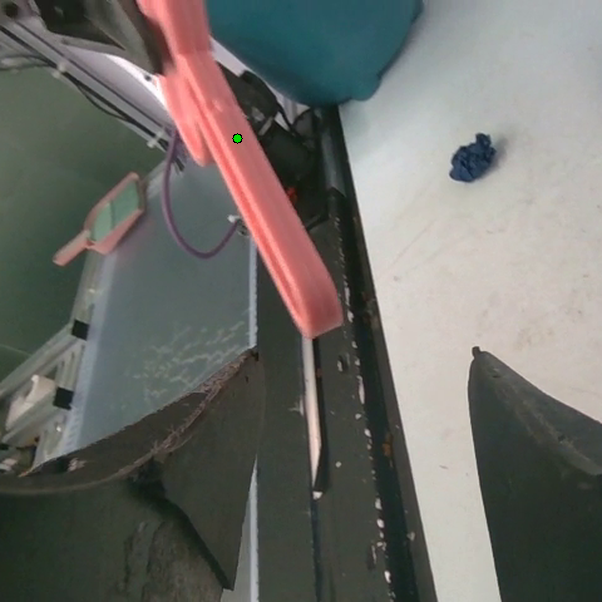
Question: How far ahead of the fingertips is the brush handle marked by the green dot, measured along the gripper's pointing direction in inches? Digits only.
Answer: 1.6

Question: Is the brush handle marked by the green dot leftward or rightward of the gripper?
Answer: left

